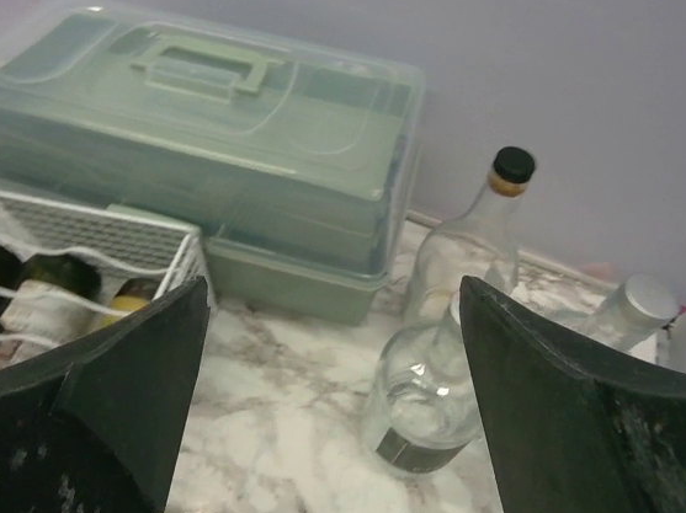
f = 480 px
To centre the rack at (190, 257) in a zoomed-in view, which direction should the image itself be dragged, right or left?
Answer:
right
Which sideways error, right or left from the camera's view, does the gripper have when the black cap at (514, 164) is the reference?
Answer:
left
